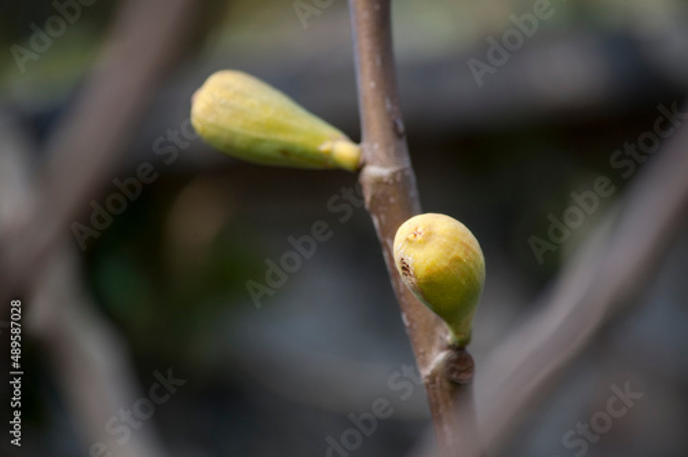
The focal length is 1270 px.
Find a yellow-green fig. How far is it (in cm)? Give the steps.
Position in the image: (266, 125)
Edges: (193, 97), (358, 161)
Span in the image = √((358 - 193)² + (161 - 97)²) = 177 px
Real span ≈ 4.3 cm
Depth = focal length · real span / span in the image = 1270 · 4.3 / 177 = 30.9 cm
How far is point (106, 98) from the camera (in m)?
0.429
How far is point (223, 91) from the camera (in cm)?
31.0
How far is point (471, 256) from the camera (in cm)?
26.8
